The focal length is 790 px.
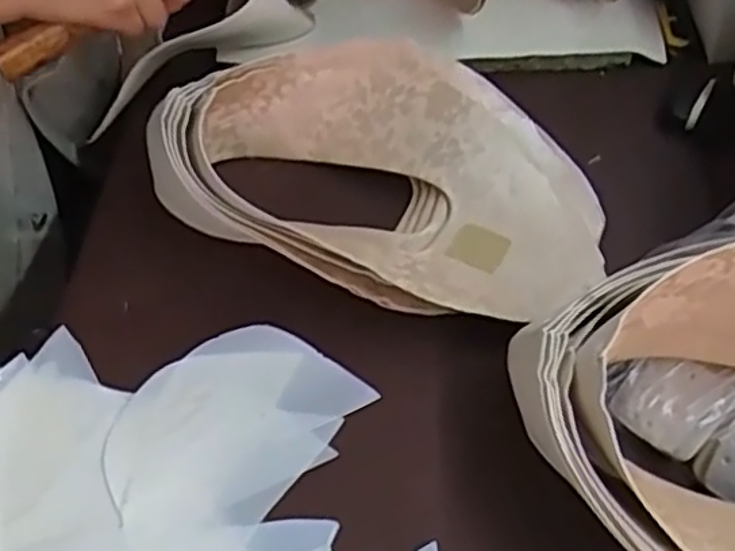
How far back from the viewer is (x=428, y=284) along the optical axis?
0.40 meters

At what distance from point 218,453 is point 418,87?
24.6 centimetres

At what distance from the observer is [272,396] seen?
39.9cm

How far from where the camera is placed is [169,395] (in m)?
0.41

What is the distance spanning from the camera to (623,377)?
1.282 ft

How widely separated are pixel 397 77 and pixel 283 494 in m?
0.26

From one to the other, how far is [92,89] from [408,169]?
0.37 m

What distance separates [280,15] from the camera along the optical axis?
0.54 metres

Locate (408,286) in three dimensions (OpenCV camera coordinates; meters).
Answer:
(0.020, 0.006, 0.391)

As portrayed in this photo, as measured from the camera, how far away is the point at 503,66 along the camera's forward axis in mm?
557

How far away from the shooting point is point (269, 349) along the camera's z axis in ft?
1.36

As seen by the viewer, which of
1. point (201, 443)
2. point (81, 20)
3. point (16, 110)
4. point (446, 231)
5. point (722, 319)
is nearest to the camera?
point (722, 319)

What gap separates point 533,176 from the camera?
46.0cm

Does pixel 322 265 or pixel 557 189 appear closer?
pixel 322 265

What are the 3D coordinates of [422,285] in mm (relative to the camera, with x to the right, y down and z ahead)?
(27, 5, 394)

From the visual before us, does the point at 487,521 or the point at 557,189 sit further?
the point at 557,189

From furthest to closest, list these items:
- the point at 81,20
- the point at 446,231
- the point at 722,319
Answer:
the point at 81,20 → the point at 446,231 → the point at 722,319

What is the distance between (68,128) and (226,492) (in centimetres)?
45.7

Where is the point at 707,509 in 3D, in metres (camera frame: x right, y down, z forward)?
(0.137, 0.094, 0.316)

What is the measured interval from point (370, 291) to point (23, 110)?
0.40 meters

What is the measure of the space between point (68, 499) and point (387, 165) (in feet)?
0.84

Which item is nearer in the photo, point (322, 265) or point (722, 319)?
point (722, 319)

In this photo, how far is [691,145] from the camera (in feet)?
1.66
